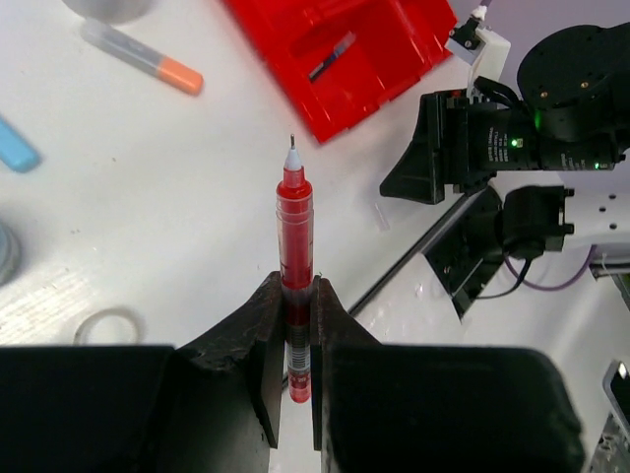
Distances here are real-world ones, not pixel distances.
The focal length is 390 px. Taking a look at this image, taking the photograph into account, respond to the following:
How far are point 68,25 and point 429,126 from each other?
356 millimetres

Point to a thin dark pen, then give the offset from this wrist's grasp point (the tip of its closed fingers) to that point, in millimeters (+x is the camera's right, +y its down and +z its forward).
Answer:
[330, 57], offset (26, -259, 362)

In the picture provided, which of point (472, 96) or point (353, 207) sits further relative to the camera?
point (353, 207)

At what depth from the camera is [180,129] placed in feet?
1.332

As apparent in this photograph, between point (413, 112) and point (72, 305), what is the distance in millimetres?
506

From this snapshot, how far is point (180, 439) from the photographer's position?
0.142ft

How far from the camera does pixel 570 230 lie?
44.2 centimetres

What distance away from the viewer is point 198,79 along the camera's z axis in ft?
1.333

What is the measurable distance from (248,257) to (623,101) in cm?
34.1

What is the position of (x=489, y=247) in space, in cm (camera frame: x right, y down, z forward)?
(24.7, 1.1, 54.6)

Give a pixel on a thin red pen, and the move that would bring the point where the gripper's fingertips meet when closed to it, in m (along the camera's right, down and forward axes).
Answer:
[294, 221], offset (0.001, -0.022, -0.046)

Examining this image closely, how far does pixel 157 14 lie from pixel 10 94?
0.170 meters

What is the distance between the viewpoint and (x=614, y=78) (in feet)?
0.784

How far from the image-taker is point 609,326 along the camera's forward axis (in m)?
0.763

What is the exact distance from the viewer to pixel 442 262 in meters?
0.550

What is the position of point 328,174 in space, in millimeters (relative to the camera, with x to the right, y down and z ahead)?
(17, -82, 489)

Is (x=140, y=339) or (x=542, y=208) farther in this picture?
(x=542, y=208)

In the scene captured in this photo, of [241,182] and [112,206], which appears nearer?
[112,206]

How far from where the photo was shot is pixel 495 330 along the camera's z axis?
598 millimetres
